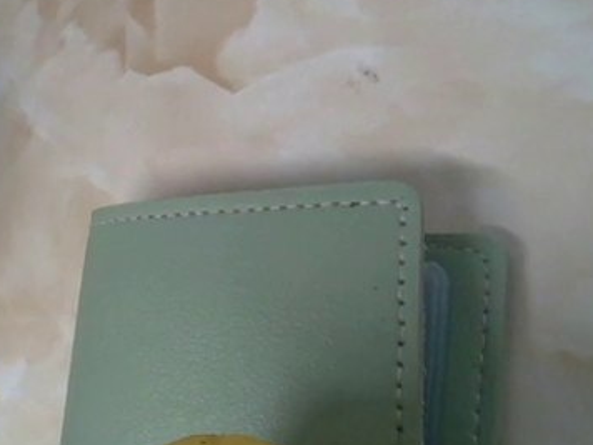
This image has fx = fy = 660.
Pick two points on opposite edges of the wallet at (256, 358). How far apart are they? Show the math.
Actual size ≈ 7.5 cm
Endpoints: (76, 335), (502, 391)
Size in pixels = √((502 − 76)² + (391 − 335)²) = 430 px
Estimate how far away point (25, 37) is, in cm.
18.8
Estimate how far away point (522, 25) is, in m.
0.11
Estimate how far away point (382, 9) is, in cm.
12.7
